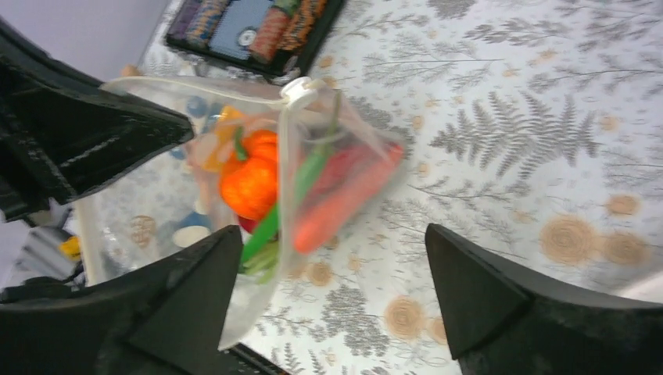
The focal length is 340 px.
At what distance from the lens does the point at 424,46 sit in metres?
0.421

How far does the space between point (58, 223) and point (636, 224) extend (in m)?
0.848

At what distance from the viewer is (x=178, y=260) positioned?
100 millimetres

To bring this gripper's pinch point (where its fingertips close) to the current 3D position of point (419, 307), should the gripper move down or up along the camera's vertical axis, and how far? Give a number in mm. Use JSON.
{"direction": "down", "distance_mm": 101}

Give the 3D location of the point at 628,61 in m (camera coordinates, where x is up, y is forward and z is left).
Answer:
(0.128, 0.330, -0.290)

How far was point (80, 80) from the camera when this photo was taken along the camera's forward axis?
0.606ft

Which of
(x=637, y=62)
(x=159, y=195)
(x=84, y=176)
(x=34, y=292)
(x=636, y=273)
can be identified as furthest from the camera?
(x=159, y=195)

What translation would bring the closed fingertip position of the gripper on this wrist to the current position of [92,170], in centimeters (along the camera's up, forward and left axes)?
(3.1, 5.0, 14.3)

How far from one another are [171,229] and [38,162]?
0.340m

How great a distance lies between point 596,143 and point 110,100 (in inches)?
15.76

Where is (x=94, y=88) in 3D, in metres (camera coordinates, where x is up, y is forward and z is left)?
(0.057, 0.184, 0.132)

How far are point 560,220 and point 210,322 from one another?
32.8cm

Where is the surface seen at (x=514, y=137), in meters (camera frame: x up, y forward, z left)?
(0.057, 0.352, -0.189)

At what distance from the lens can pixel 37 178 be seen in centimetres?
17.3

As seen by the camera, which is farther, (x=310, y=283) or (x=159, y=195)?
(x=159, y=195)

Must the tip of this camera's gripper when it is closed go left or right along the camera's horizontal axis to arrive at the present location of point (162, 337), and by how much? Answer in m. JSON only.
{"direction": "left", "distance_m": 0.042}

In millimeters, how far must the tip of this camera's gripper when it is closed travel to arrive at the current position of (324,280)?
258

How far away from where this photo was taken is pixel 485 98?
37.5 cm

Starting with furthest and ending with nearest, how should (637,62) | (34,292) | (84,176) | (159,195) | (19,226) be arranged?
(19,226), (159,195), (34,292), (637,62), (84,176)

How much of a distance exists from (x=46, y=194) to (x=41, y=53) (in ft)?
0.242

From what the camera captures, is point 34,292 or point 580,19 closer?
point 580,19

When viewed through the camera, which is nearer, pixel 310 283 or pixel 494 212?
pixel 494 212

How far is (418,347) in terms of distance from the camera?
337 mm

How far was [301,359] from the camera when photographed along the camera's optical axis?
37.9 cm

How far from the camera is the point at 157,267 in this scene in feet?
0.313

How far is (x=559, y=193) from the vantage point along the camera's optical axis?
0.324m

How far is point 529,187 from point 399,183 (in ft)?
0.430
